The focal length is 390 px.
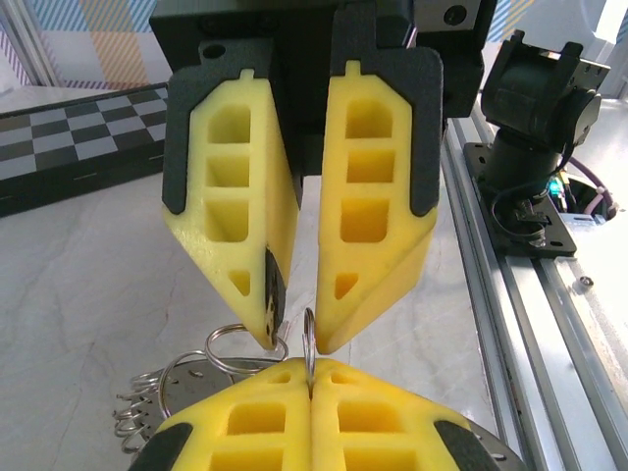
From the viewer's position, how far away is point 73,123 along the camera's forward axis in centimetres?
46.8

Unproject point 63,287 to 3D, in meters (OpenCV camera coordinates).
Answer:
(-0.206, 0.042, 0.321)

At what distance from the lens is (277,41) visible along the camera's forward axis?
105 mm

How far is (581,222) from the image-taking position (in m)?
0.38

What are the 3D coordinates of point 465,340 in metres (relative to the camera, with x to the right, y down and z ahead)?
(0.114, 0.076, 0.280)

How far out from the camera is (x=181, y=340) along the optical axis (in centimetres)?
28.1

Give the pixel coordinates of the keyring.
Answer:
[309,340]

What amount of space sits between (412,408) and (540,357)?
0.25 m

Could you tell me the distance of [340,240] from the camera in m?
0.08

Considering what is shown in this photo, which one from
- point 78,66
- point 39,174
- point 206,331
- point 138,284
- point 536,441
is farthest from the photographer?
point 78,66

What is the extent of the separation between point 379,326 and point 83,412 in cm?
20.6

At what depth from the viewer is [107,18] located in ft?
2.19

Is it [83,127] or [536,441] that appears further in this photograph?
[83,127]

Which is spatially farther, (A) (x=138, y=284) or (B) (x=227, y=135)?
(A) (x=138, y=284)

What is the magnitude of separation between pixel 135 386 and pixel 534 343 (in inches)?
10.95

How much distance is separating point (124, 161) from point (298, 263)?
238 mm

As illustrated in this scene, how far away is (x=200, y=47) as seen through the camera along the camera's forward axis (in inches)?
4.03

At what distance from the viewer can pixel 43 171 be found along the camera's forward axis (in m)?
0.39
